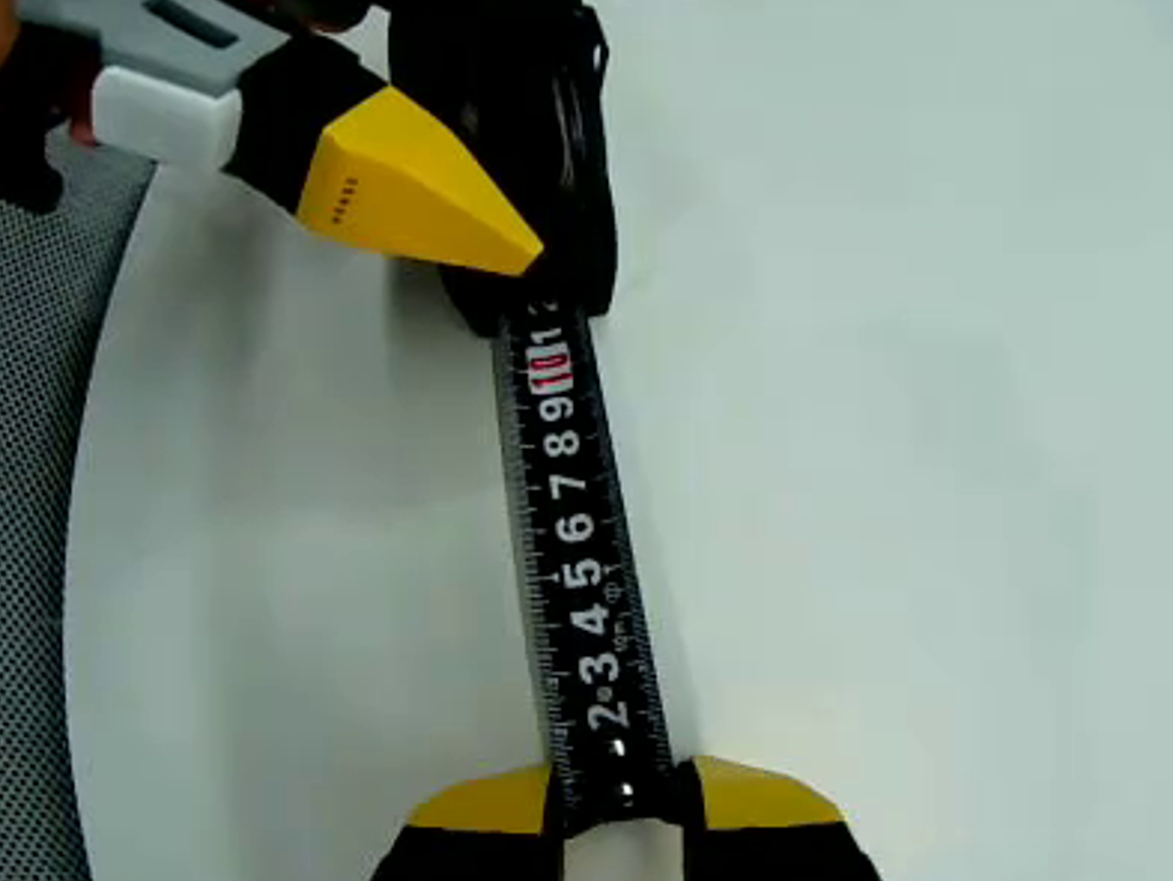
**How wide should I open the fingers to get around the tape measure? In centimetres, please. Return JSON.**
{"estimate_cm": 2.3}

